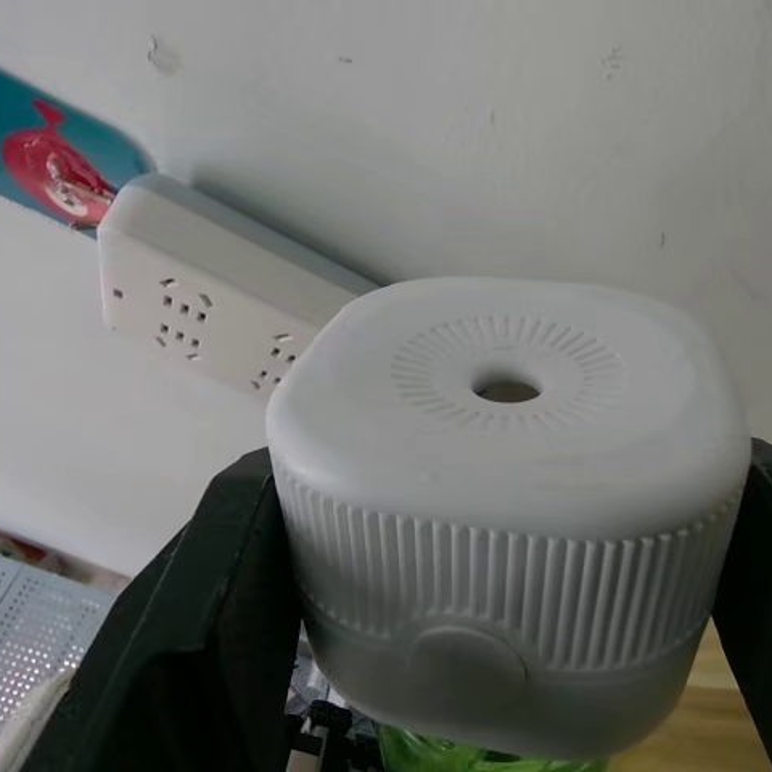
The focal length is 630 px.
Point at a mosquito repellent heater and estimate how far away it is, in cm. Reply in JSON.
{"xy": [512, 459], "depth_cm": 6.7}
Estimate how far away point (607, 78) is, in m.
0.14
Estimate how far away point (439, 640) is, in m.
0.07
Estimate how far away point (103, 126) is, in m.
0.20
